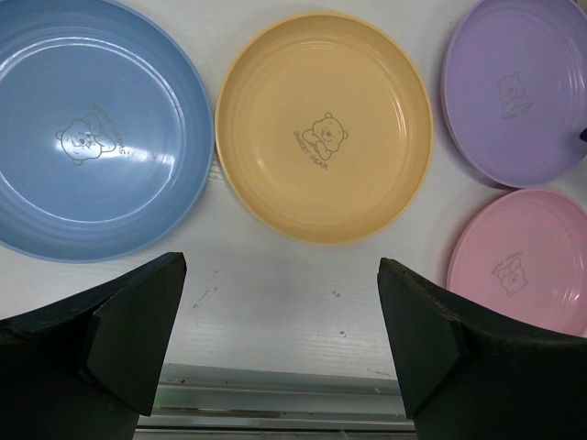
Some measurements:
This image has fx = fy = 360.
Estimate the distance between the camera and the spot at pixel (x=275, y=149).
32.0 centimeters
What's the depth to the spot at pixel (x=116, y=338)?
9.4 centimeters
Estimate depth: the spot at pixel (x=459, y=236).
37.7 centimeters
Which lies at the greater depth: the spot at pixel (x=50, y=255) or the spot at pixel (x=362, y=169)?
the spot at pixel (x=362, y=169)
